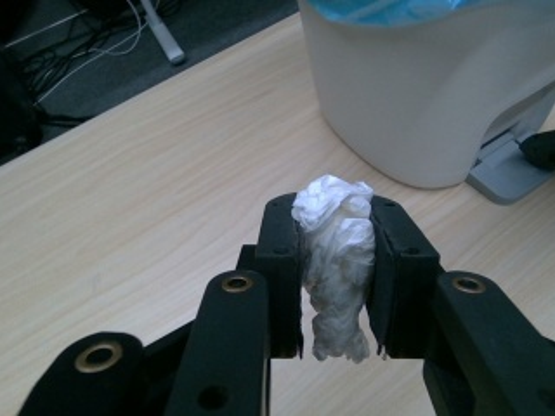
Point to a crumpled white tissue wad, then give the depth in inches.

(332, 260), 4in

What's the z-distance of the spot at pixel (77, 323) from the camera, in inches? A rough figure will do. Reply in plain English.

Roughly 11in.

